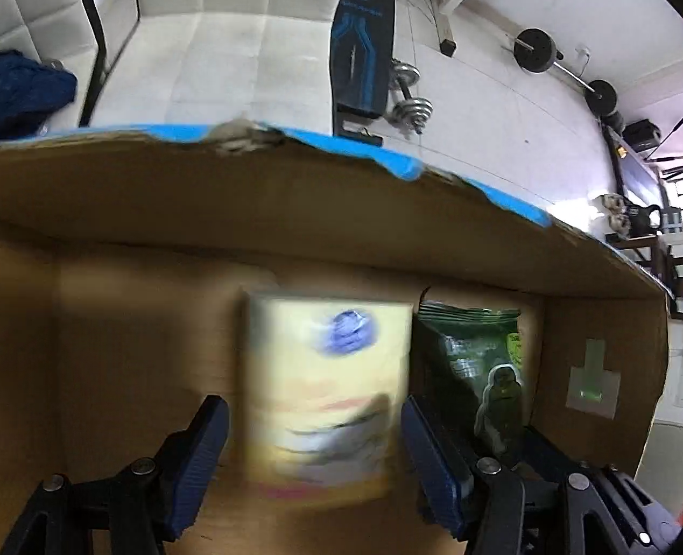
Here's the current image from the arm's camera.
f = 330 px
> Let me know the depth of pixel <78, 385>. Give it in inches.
5
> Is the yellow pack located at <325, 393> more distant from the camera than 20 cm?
No.
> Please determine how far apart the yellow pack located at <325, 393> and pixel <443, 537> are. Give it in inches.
8
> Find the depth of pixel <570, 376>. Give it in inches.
7
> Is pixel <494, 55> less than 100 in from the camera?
Yes.
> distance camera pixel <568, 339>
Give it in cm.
19
